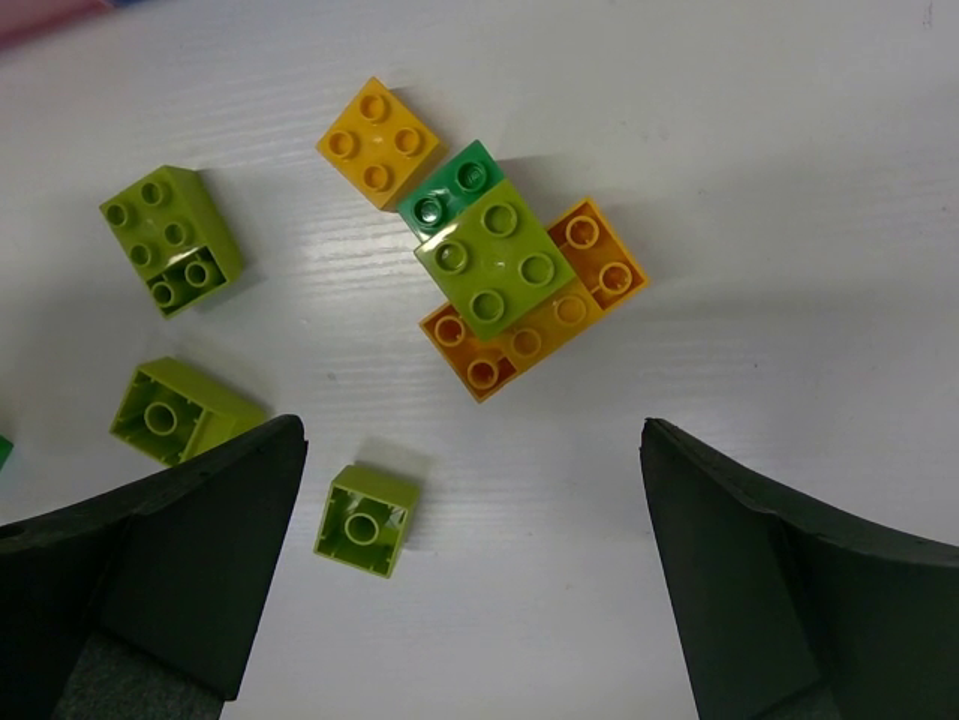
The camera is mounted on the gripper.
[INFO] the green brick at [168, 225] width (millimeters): 36
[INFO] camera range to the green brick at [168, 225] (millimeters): 211
